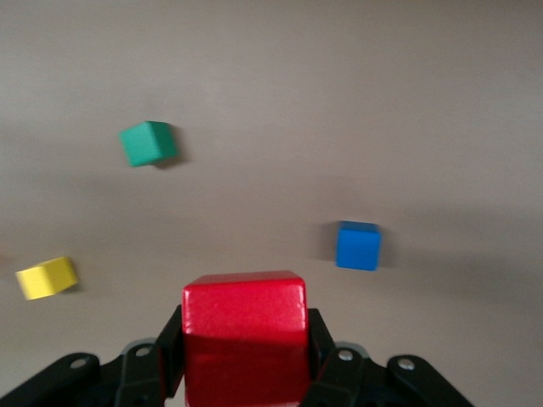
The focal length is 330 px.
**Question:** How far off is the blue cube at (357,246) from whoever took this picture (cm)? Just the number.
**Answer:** 39.8

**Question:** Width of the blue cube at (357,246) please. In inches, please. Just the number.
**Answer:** 2.1

